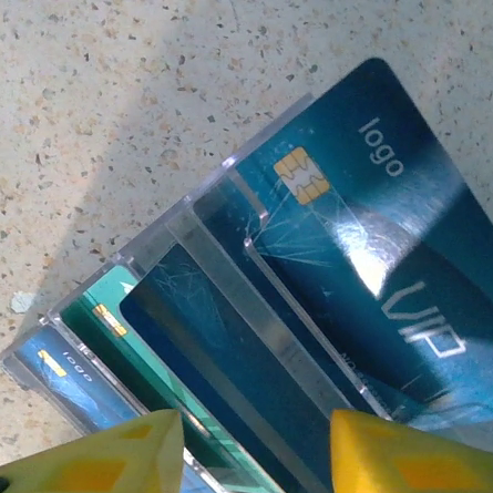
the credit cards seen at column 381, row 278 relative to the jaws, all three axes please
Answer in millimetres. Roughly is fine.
right: 28, up: 27, forward: 19

